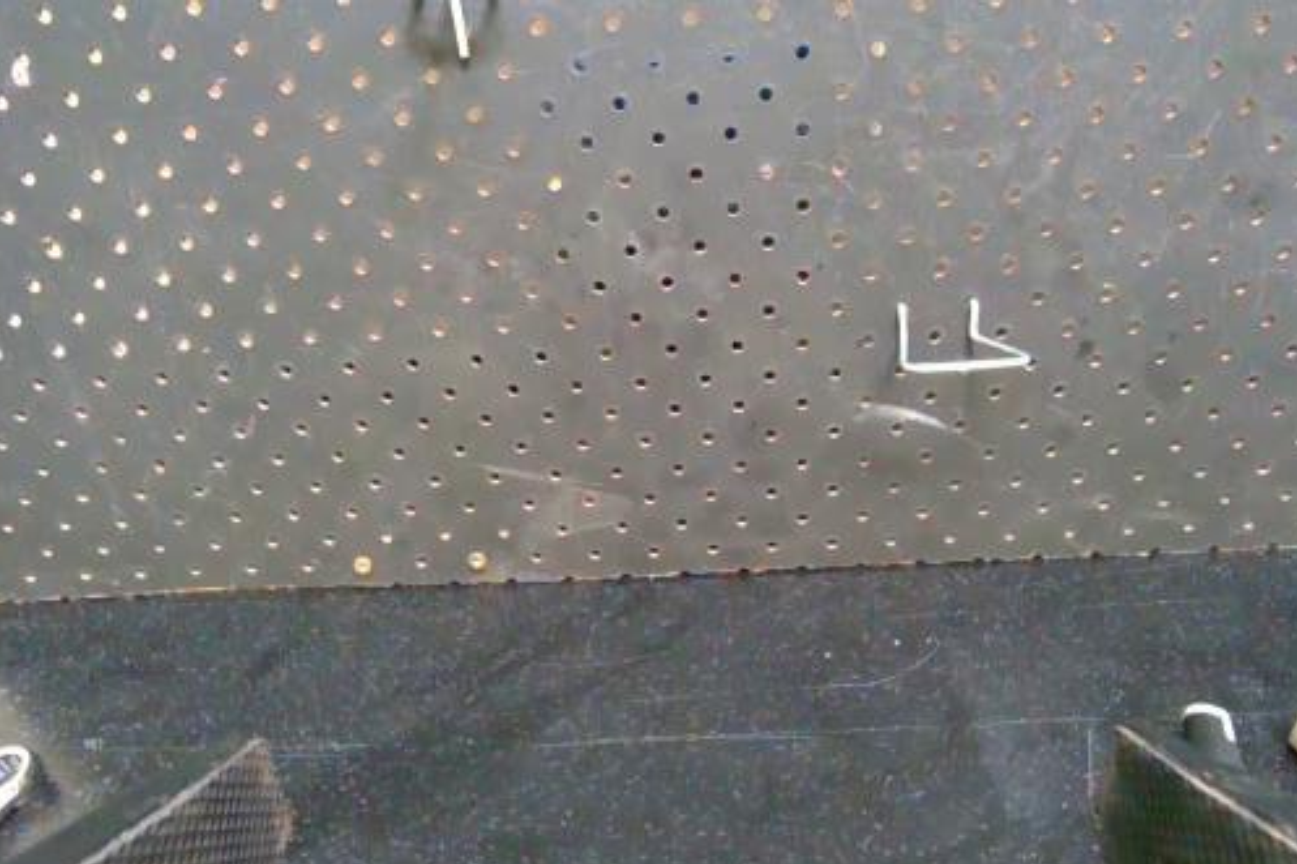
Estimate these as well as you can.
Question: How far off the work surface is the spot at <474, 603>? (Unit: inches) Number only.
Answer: 0.0

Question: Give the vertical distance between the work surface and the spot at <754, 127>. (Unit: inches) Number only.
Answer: 7.3

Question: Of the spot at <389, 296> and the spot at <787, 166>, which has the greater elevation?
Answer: spot at <787, 166>

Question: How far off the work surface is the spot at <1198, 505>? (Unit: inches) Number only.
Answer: 1.0

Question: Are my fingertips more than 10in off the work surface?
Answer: no

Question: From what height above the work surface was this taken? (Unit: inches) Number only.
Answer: 9.0

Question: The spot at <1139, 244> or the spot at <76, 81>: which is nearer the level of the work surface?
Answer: spot at <1139, 244>

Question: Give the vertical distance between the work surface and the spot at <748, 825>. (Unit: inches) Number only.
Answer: 0.0

